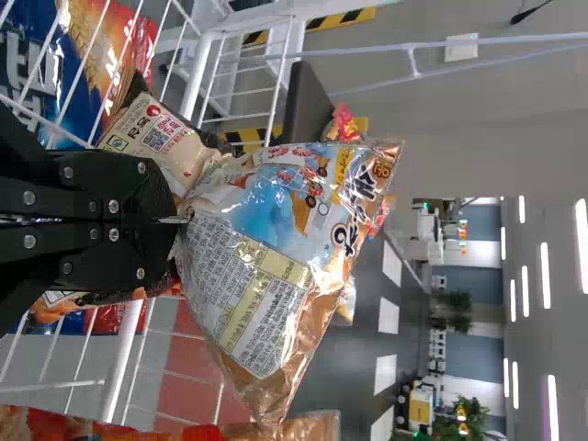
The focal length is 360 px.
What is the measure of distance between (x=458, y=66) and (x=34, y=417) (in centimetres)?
157.5

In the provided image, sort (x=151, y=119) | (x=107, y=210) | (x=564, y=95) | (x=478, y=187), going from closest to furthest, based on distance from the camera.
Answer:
(x=107, y=210) < (x=151, y=119) < (x=564, y=95) < (x=478, y=187)

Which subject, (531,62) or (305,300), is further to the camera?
(531,62)

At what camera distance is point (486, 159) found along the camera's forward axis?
154.7cm

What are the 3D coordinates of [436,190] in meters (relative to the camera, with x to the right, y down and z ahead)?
(0.726, -0.146, 1.893)

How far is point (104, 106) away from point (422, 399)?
24.348ft

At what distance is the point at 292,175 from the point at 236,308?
65 millimetres

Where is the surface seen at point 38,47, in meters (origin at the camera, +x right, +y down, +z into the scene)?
(-0.189, -0.125, 0.261)

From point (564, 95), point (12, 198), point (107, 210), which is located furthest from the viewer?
point (564, 95)

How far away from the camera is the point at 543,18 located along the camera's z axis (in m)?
1.34

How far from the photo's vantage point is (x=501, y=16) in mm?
1426

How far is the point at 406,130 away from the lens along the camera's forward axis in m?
1.47

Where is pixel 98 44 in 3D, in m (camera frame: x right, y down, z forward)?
(-0.159, -0.139, 0.286)

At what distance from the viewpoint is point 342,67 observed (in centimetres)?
164.6

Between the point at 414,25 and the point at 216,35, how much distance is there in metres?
1.54

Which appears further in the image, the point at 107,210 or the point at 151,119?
the point at 151,119

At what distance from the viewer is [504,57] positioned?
130.8 centimetres

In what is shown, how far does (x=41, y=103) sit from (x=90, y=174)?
19.4cm

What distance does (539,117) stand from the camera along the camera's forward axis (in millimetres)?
1258

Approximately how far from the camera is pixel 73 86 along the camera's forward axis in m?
0.27

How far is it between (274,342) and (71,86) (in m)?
0.25

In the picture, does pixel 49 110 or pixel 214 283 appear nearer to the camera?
pixel 214 283

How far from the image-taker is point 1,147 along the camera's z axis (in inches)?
3.87
